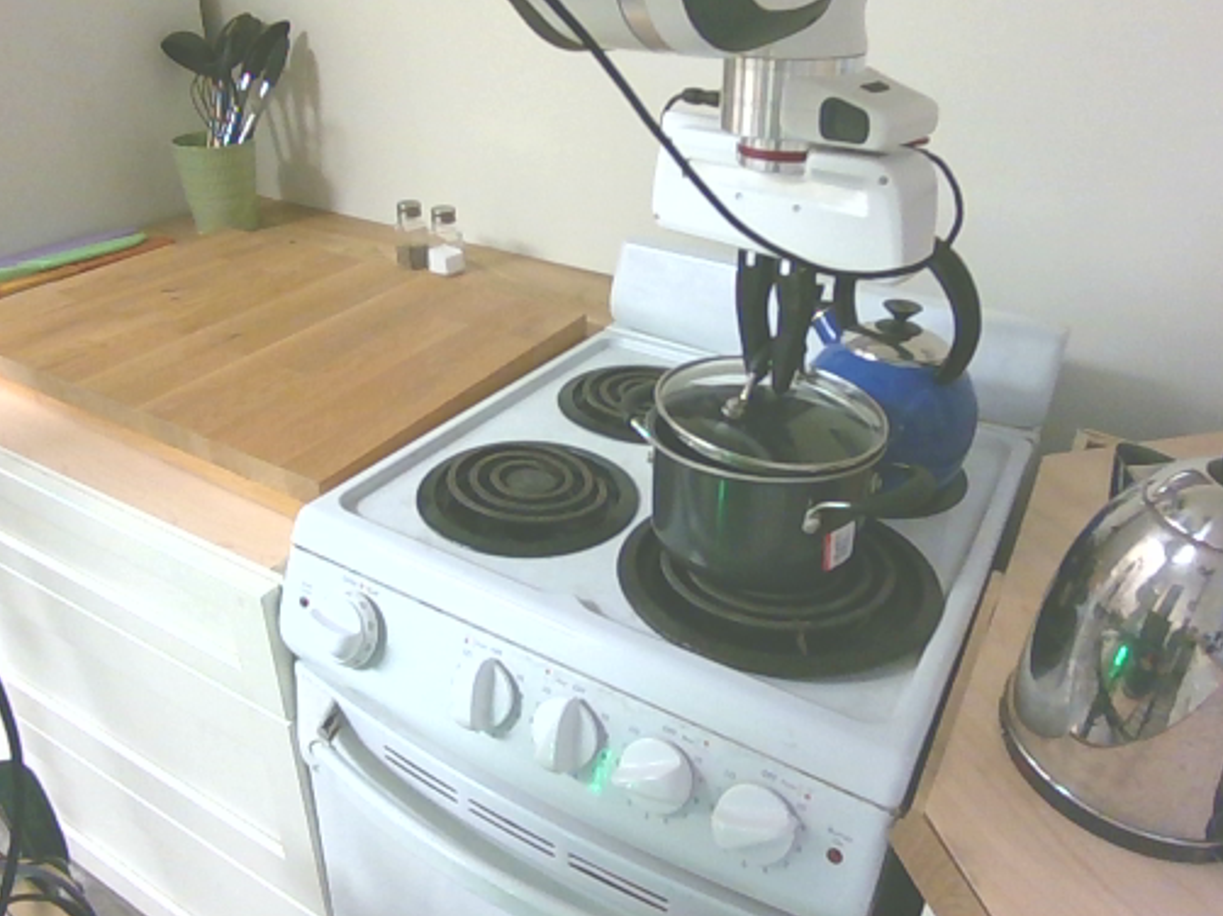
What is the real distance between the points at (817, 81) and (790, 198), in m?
0.075
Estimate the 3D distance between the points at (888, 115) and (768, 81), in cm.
7.2
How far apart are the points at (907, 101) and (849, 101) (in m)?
0.039
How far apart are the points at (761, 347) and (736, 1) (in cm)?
25.1
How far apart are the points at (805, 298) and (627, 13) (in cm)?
22.5
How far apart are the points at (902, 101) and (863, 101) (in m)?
0.027
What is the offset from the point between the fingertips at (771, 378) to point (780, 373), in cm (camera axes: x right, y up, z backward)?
0.4, 0.3, 1.5
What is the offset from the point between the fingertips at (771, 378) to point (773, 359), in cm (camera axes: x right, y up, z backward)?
-0.3, 1.2, 2.1
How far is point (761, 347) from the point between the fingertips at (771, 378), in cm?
2.8
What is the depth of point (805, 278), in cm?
62.0
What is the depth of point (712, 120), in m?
0.640
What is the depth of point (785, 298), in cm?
63.3
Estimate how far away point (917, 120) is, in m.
0.538
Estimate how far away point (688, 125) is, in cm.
64.0
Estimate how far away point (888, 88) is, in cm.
55.5
